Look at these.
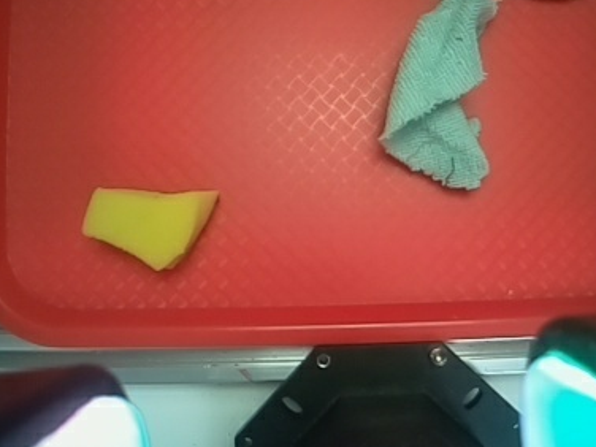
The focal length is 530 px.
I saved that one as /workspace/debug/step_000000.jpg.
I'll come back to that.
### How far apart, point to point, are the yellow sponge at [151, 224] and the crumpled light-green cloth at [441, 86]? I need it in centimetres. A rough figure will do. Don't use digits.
fifteen centimetres

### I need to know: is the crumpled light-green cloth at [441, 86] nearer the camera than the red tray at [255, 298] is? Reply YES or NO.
YES

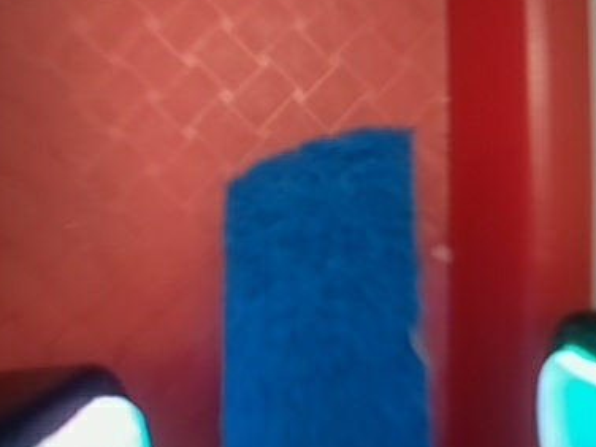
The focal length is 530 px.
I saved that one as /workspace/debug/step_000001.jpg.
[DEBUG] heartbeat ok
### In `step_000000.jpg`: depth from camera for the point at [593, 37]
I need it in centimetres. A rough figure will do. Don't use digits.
twenty-seven centimetres

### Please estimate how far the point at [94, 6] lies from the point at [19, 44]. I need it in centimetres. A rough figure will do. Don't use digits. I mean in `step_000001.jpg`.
one centimetre

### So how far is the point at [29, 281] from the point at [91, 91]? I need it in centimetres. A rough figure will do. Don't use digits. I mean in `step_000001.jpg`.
three centimetres

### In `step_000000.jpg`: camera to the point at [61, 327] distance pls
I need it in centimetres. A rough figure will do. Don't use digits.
twenty-seven centimetres

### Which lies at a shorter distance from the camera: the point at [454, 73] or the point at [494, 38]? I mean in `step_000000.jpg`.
the point at [454, 73]

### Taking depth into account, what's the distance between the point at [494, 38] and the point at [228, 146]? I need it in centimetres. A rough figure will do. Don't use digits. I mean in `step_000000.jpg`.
fifteen centimetres

